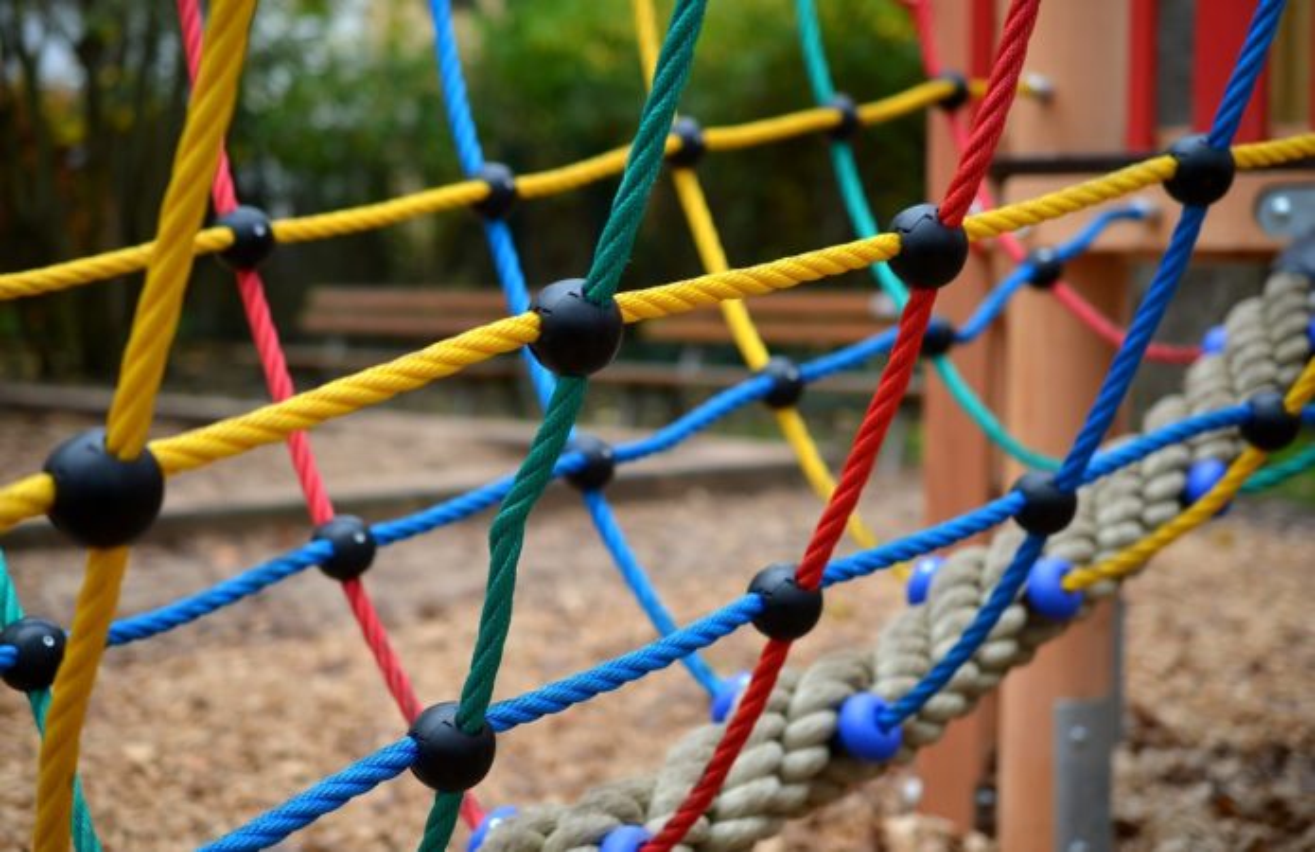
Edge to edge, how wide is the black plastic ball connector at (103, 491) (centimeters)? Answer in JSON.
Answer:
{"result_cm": 5.5}
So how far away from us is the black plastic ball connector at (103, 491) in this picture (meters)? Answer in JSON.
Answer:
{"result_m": 1.023}
